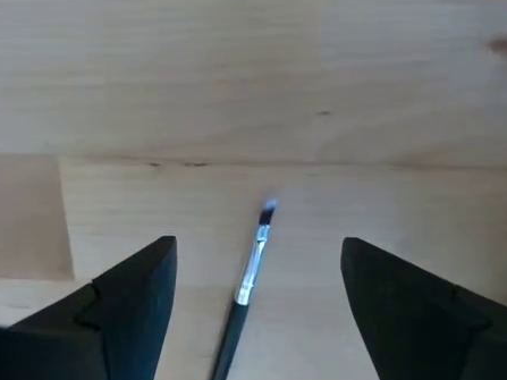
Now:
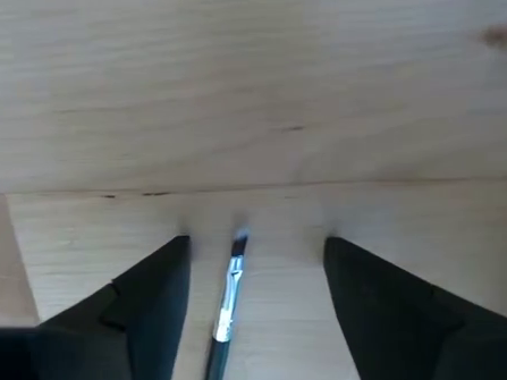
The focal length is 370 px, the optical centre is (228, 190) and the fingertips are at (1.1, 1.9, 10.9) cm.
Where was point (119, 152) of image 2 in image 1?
[160, 125]
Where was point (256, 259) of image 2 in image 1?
[280, 228]
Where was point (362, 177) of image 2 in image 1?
[377, 161]
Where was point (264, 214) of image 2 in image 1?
[290, 188]
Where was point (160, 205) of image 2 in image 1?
[198, 175]
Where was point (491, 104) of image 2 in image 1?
[494, 104]
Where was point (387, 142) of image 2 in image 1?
[401, 131]
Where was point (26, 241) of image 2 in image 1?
[72, 201]
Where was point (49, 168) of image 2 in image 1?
[95, 136]
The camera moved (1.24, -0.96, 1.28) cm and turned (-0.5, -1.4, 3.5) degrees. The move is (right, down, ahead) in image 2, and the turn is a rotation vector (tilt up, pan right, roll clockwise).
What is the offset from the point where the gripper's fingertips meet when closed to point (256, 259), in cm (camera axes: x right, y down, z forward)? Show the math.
Match in image 1: (280, 228)
Lens distortion: small
Without the rotation = (280, 228) rotated by (0.5, 1.4, -3.5) degrees = (291, 221)
Parallax in y = 221 - 259 = -38 px
Pixels from centre = 221 - 190 = 31 px
Depth = (focal length × move down - pixels from centre × move ahead) / parallax = (370 × (-0.96) - 31 × 1.28) / (-38) = (-355.2 - 39.68) / (-38) = -394.88 / (-38) = 10.4 cm
Right of the camera = (x - centre x) × depth / focal length = (256 - 228) × 10.4 / 370 = 0.8 cm
Down from the camera = (y - centre y) × depth / focal length = (259 - 190) × 10.4 / 370 = 1.9 cm
Offset = (right, down, depth) - fingertips = (0.8, 1.9, 10.4) - (1.1, 1.9, 10.9) = (-0.3, 0.0, -0.5) cm
If I closed now, would that point be between the fingertips? yes
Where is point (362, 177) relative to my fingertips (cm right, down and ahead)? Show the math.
Match in image 1: (377, 161)
Lens distortion: small
Without the rotation = (377, 161) rotated by (0.5, 1.4, -3.5) degrees = (386, 148)
Parallax in y = 148 - 177 = -29 px
Pixels from centre = 148 - 190 = -42 px
Depth = (focal length × move down - pixels from centre × move ahead) / parallax = (370 × (-0.96) - (-42) × 1.28) / (-29) = (-355.2 - (-53.76)) / (-29) = -301.44 / (-29) = 10.4 cm
Right of the camera = (x - centre x) × depth / focal length = (362 - 228) × 10.4 / 370 = 3.8 cm
Down from the camera = (y - centre y) × depth / focal length = (177 - 190) × 10.4 / 370 = -0.4 cm
Offset = (right, down, depth) - fingertips = (3.8, -0.4, 10.4) - (1.1, 1.9, 10.9) = (2.7, -2.3, -0.5) cm
If I closed now, would that point be between the fingertips? no
